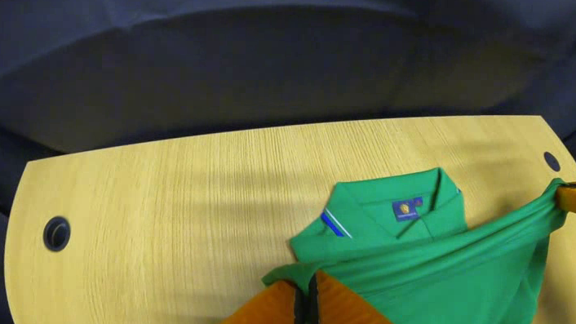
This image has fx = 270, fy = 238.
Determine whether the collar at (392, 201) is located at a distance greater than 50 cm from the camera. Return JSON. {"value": false}
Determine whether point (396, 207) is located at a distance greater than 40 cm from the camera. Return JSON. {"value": false}
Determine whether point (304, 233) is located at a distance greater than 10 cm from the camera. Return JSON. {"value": true}
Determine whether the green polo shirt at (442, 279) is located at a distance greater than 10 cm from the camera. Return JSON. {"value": true}
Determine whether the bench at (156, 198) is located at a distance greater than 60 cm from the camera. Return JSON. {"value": false}
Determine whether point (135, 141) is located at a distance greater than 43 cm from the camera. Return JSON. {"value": false}
